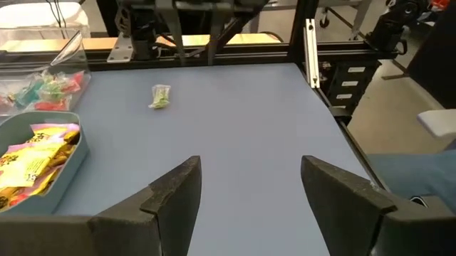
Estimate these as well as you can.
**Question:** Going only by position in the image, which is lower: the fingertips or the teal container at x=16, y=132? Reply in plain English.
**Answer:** The fingertips are lower in the image.

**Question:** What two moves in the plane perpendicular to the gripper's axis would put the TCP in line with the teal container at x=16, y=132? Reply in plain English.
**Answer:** The sideways and vertical offset from the gripper's axis to the teal container at x=16, y=132 is 31.6cm to the left and 5.9cm down.

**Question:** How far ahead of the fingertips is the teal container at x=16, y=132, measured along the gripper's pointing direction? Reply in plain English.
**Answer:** The forward distance from the fingertips along the gripper's axis to the teal container at x=16, y=132 is 20.9cm.

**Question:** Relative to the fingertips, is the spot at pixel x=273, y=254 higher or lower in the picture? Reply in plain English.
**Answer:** In the picture, the spot at pixel x=273, y=254 appears lower than the fingertips.

